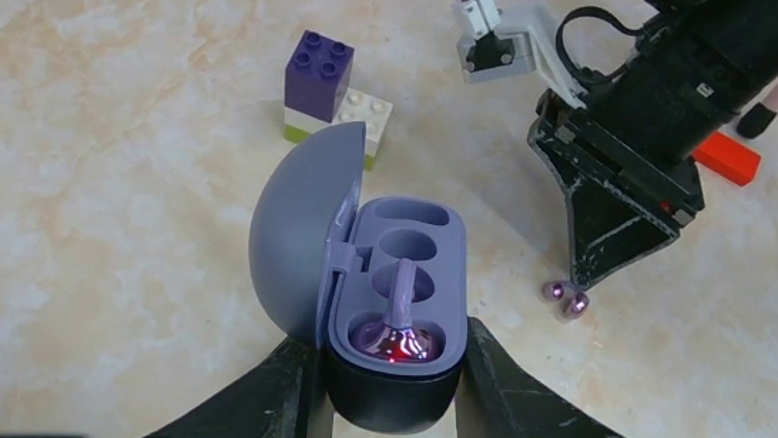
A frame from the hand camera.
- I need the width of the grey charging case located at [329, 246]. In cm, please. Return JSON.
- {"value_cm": 6}
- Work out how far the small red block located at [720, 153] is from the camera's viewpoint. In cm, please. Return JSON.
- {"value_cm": 47}
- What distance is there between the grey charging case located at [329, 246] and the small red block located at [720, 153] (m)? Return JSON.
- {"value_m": 0.44}
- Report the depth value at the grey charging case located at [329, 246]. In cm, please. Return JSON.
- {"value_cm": 12}
